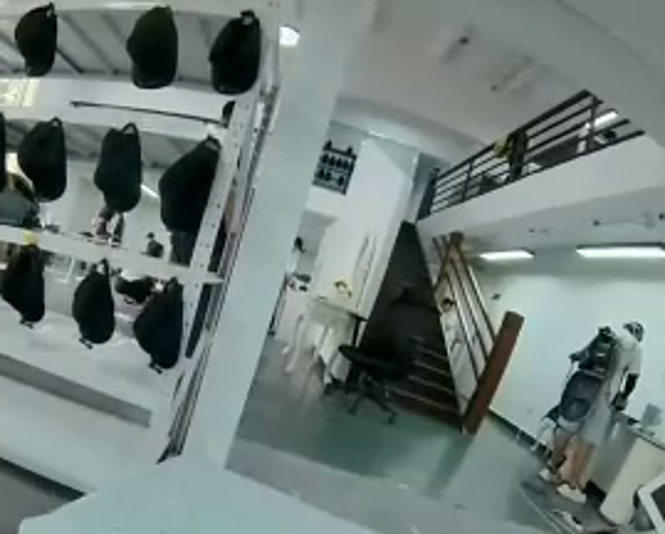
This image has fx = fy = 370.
How far is the spot at pixel (216, 189) from where the picture was taken? Answer in a sentence.
=> The camera is 1.076 metres from the spot at pixel (216, 189).
From this vantage point, how far off is the spot at pixel (124, 142)? Tell me briefly.
=> Approximately 0.990 metres.
What's the z-distance of the spot at pixel (92, 473) from the camera? Answer in a sentence.
=> The camera is 1.028 metres from the spot at pixel (92, 473).
Along the viewing direction, how far away is the spot at pixel (245, 312)? Tell me briefly.
=> 1.545 metres from the camera.
Tell me how far into the scene the spot at pixel (522, 149) sits, measured from the camera. Tell me briefly.
=> Close to 5.247 metres.
